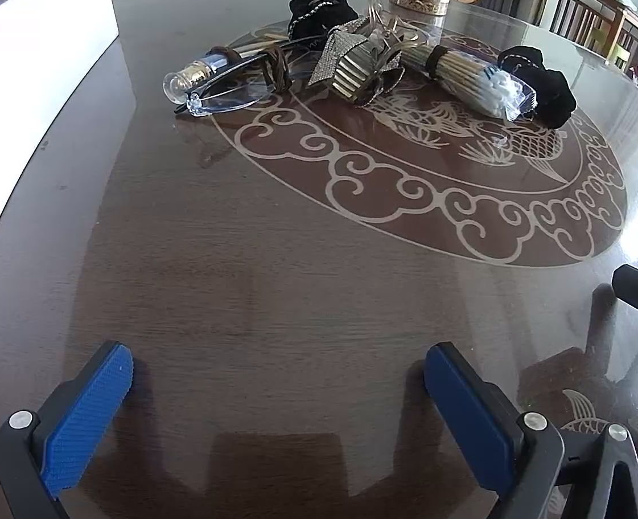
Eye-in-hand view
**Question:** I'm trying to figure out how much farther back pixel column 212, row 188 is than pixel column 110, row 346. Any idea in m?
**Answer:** 0.064 m

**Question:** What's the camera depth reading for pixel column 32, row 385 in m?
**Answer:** 0.099 m

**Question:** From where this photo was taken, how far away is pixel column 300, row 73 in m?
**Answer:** 0.229 m

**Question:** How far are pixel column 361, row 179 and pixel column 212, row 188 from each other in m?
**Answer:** 0.075 m

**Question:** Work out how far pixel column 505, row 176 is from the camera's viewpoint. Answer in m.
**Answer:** 0.189 m

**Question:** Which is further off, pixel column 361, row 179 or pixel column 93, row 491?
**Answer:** pixel column 361, row 179

